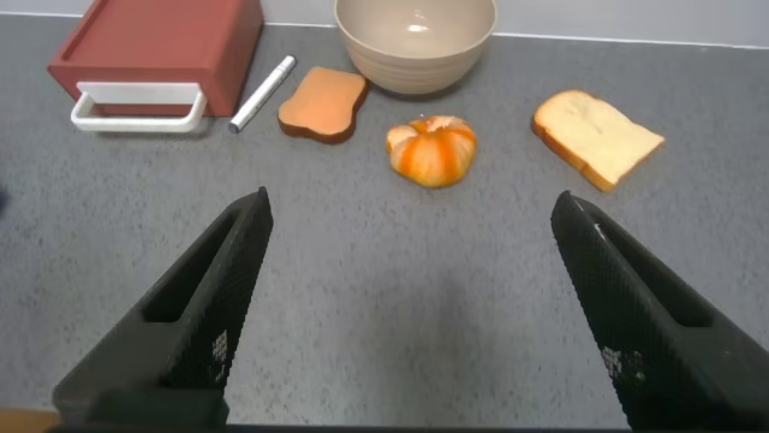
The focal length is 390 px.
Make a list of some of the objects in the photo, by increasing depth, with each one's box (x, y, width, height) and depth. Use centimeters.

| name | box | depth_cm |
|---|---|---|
| orange pumpkin bread | [387, 115, 90, 73] | 42.1 |
| bread slice | [532, 90, 132, 102] | 46.8 |
| red box | [48, 0, 215, 115] | 47.5 |
| bread slice | [279, 67, 89, 77] | 48.6 |
| white marker | [228, 55, 68, 79] | 52.8 |
| beige bowl | [335, 0, 162, 95] | 55.4 |

